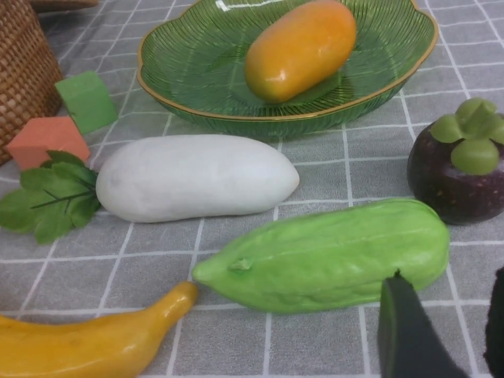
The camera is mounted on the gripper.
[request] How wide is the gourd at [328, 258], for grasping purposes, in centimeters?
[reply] 4.8 centimeters.
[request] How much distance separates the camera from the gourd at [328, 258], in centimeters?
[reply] 22.6 centimeters.
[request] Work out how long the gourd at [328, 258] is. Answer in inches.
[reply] 4.8 inches.
